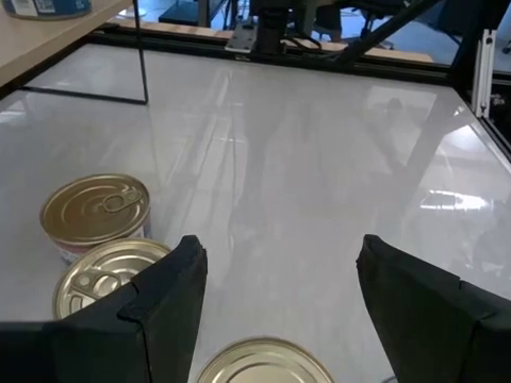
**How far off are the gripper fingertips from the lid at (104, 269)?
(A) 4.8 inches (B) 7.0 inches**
B

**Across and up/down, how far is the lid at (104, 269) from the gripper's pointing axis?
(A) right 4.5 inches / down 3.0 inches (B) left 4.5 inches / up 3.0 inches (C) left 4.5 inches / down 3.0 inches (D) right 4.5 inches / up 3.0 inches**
C

